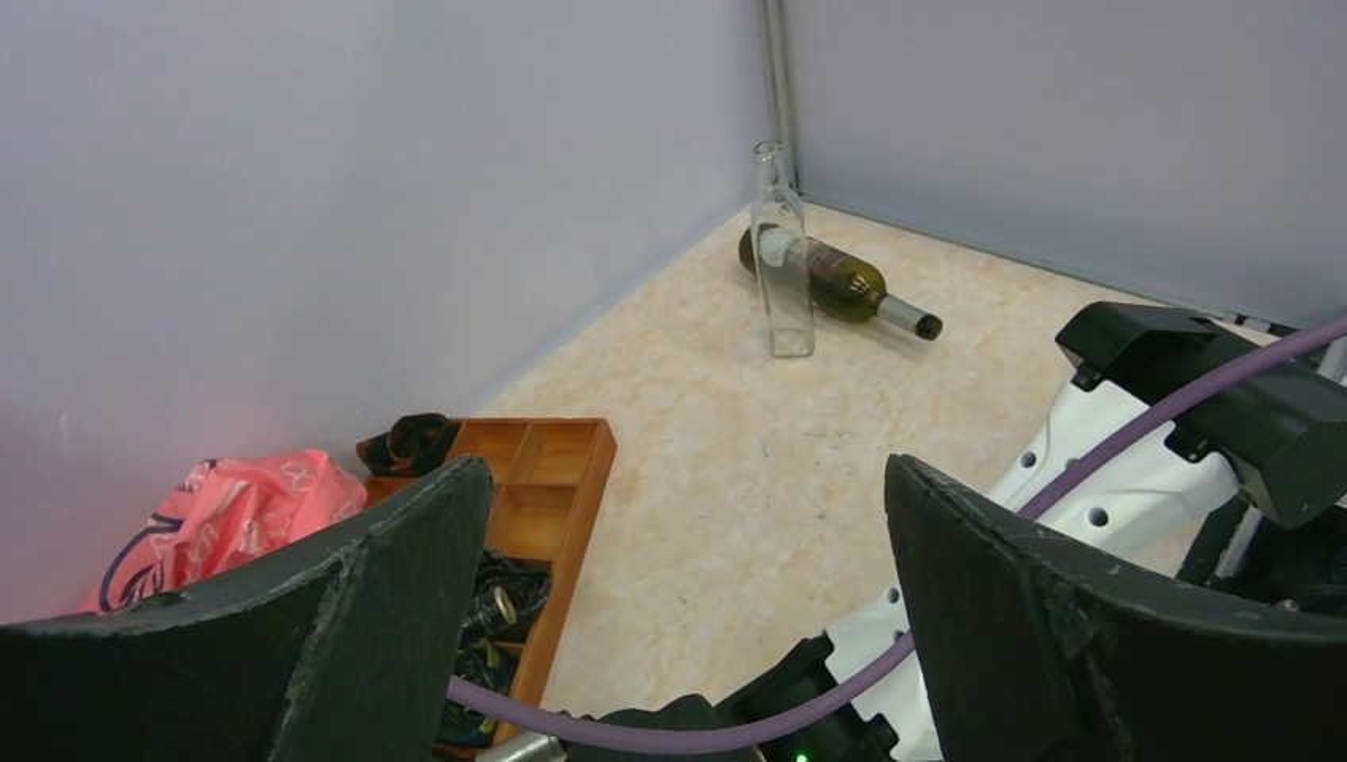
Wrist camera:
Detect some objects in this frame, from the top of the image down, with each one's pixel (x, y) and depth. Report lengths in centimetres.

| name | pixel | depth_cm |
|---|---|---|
| clear glass bottle | [780, 251] | 73.4 |
| dark green wine bottle | [845, 288] | 81.0 |
| brown wooden organizer box | [550, 477] | 75.0 |
| pink plastic bag | [224, 515] | 60.3 |

